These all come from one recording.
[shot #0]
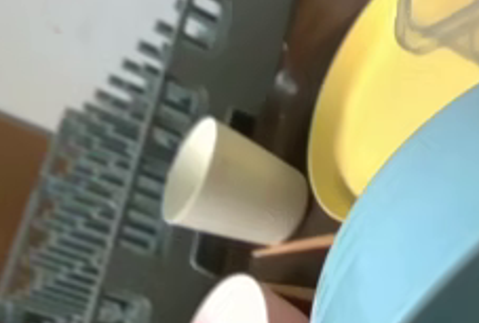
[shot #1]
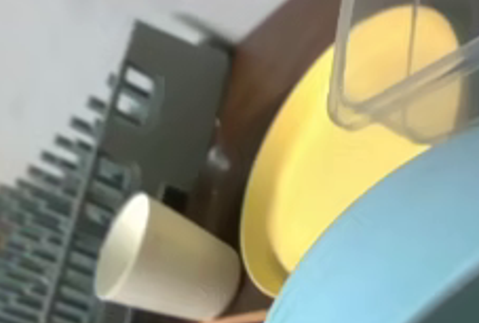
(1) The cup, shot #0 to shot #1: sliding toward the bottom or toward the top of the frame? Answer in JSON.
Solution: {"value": "toward the bottom"}
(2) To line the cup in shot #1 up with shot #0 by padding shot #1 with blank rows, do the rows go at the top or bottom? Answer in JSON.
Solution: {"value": "bottom"}
